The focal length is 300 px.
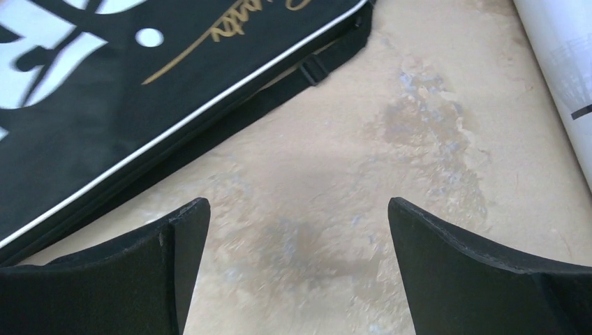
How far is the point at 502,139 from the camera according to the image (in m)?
0.269

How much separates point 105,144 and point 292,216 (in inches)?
5.30

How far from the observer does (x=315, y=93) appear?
0.263 m

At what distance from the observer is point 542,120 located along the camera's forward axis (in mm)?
281

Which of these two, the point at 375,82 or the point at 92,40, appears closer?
the point at 92,40

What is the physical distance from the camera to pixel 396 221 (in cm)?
13.7

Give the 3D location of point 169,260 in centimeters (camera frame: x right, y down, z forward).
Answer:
(-4.6, 3.0, 10.4)

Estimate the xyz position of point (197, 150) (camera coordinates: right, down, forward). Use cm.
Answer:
(-8.0, -1.7, 23.1)

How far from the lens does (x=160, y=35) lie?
22.3cm

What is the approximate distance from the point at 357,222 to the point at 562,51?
0.790ft

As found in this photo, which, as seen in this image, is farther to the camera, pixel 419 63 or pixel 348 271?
pixel 419 63

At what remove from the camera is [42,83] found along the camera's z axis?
201 millimetres

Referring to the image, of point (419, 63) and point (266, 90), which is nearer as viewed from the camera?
point (266, 90)

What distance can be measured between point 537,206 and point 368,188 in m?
0.145

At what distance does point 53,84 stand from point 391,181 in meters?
0.253

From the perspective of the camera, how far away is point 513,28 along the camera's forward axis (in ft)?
1.034

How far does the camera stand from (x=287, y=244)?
0.220 metres
